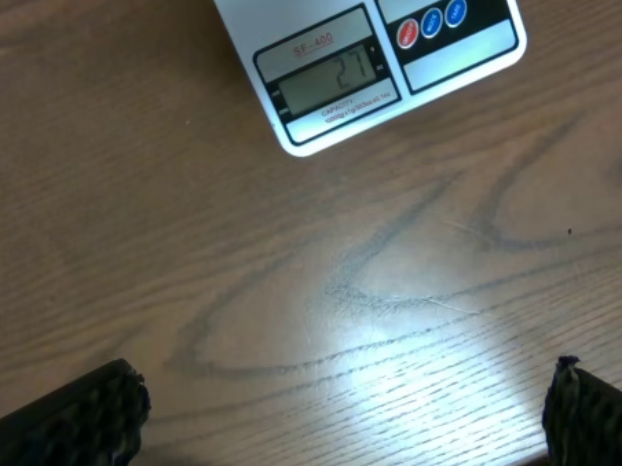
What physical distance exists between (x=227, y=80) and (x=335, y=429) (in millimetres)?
230

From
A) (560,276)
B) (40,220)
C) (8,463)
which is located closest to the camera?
(8,463)

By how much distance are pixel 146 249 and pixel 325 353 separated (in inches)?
5.10

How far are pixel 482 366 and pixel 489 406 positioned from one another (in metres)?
0.028

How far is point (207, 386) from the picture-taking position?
0.294 metres

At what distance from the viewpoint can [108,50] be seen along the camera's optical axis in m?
0.273

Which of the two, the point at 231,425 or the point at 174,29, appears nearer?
the point at 174,29

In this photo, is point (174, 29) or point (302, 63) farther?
point (174, 29)

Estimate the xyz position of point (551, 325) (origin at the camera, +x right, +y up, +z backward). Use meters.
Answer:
(0.153, -0.059, -0.272)

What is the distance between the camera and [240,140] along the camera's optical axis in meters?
0.274

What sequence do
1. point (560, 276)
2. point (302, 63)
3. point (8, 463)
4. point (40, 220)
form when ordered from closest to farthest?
point (8, 463)
point (302, 63)
point (560, 276)
point (40, 220)

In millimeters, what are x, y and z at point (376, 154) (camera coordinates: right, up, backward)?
(40, 47, -269)

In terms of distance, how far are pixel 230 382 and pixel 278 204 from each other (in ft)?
0.393

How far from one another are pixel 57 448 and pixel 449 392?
252 mm

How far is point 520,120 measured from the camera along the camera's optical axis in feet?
0.850

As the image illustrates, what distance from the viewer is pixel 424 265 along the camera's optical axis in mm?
274

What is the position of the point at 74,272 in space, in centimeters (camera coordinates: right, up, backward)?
(-14.7, -2.5, -29.2)

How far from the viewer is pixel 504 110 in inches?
10.20

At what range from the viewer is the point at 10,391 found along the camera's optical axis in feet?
1.000

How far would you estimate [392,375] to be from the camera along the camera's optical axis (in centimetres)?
28.4

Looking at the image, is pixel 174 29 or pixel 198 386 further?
pixel 198 386

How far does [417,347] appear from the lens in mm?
280

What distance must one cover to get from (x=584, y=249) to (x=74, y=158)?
318mm
